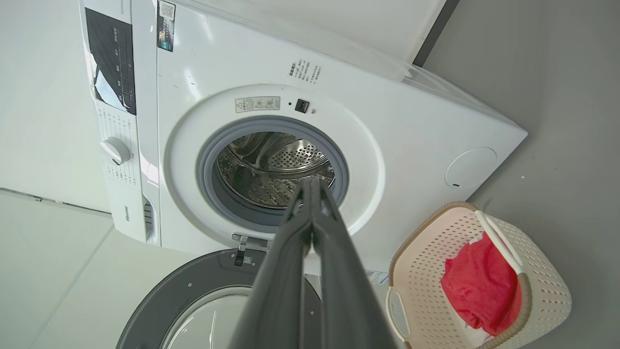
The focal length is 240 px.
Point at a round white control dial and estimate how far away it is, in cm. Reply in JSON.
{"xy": [113, 144], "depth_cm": 46.1}
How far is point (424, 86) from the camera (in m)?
0.466
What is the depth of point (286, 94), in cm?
42.7
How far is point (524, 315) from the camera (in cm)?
30.5
